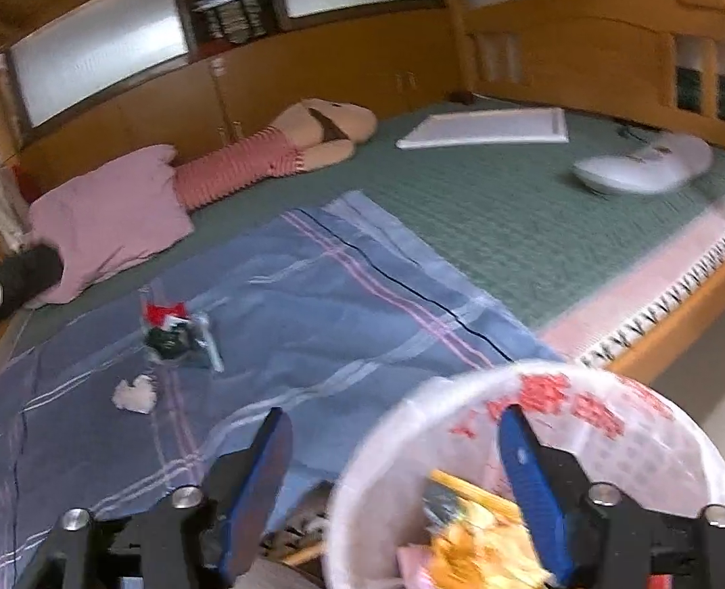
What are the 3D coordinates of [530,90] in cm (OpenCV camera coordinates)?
(63.2, -80.1, 138.1)

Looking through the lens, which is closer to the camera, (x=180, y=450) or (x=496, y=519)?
(x=496, y=519)

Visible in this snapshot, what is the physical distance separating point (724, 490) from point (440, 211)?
655 mm

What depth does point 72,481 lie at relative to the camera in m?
0.402

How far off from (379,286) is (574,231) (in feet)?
1.062

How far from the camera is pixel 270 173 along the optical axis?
1242mm

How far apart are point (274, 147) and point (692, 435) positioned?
1269mm

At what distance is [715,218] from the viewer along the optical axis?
531 mm

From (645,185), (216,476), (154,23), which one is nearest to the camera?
(216,476)

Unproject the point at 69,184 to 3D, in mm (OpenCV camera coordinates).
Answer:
(-941, -354, 1053)

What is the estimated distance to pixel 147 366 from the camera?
0.576 meters

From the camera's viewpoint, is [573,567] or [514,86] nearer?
[573,567]

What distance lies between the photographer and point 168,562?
0.057 metres

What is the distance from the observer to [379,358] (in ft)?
1.525

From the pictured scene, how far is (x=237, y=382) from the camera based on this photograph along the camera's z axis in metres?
0.491

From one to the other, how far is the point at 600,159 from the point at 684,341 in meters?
0.368

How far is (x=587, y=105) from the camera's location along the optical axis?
3.785ft

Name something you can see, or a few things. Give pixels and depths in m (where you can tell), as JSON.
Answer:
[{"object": "tissue", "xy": [134, 394], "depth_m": 0.488}, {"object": "white bin", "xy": [533, 546]}, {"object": "wrappers", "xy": [175, 330], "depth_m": 0.547}]
